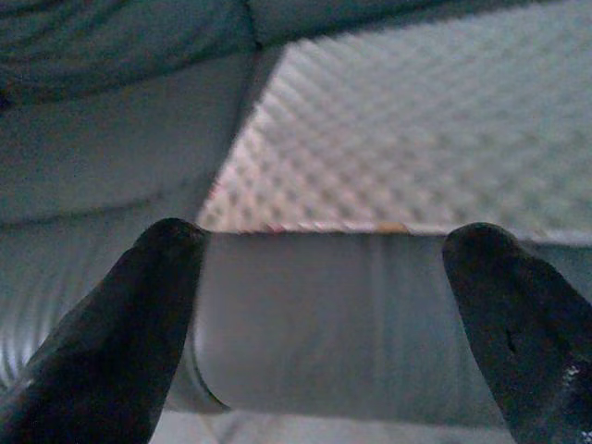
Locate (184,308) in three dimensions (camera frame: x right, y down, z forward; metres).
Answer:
(-0.027, 0.020, 0.087)

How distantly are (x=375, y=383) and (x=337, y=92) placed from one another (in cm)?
26.5

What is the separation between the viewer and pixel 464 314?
9.3cm

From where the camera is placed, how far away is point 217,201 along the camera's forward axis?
34.8cm

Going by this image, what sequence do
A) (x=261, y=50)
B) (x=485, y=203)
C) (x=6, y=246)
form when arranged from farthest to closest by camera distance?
(x=261, y=50) → (x=6, y=246) → (x=485, y=203)

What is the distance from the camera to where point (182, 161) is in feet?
1.58

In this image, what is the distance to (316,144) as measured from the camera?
0.33 m

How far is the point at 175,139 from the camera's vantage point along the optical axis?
20.25 inches

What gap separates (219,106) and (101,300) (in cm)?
51.1

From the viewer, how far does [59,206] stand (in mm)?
498

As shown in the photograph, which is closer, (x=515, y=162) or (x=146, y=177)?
(x=515, y=162)

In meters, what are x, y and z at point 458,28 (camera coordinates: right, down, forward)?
(0.158, -0.194, 0.371)

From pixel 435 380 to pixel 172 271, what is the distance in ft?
0.83

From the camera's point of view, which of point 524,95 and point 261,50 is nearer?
point 524,95

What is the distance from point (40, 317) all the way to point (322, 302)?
0.31 m

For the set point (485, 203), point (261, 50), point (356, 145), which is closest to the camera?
point (485, 203)

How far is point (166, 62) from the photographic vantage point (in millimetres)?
633

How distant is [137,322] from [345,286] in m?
0.25

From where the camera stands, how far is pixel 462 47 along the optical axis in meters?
0.35

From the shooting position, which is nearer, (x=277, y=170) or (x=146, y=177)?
(x=277, y=170)

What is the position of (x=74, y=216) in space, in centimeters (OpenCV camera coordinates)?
(-29.8, -0.7, 48.9)

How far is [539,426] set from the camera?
65mm

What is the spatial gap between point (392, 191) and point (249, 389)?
0.21m
